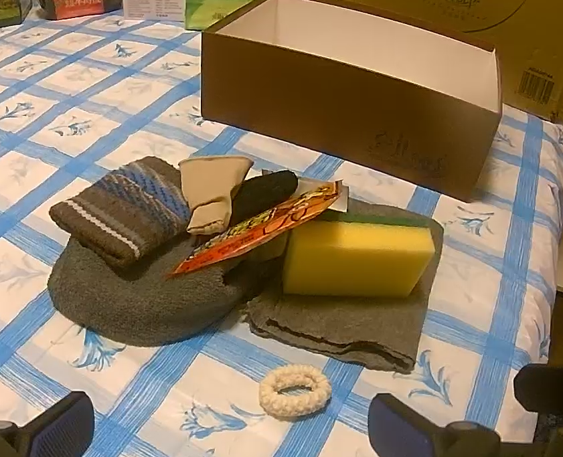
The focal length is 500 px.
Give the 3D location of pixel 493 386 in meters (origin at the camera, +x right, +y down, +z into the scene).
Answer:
(0.176, 0.124, 0.370)

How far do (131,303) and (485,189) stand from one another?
1.423 feet

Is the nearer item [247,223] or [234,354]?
[234,354]

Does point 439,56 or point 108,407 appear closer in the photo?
point 108,407

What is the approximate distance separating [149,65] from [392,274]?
0.528 metres

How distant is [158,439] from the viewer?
31.3 centimetres

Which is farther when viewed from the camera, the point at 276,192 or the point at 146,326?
the point at 276,192

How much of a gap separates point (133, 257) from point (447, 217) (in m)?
0.333

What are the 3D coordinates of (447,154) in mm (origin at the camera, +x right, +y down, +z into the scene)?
(182, -83, 526)

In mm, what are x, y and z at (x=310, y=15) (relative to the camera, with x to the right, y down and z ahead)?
(50, -330, 727)

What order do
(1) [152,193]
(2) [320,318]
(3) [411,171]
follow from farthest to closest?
(3) [411,171] > (1) [152,193] > (2) [320,318]

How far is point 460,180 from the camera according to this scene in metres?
0.540

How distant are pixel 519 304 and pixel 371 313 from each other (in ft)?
0.520

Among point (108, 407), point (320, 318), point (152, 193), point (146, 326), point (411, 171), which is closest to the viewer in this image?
point (108, 407)

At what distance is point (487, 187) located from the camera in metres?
0.578

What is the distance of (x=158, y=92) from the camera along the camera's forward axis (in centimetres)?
66.4

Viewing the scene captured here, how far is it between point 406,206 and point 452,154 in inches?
3.05

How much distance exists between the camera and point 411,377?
0.372 m

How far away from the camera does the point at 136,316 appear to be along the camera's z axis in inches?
14.02

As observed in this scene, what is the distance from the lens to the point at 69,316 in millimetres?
371

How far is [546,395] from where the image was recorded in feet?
0.535

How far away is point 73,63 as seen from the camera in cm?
72.6

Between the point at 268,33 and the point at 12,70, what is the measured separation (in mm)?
417
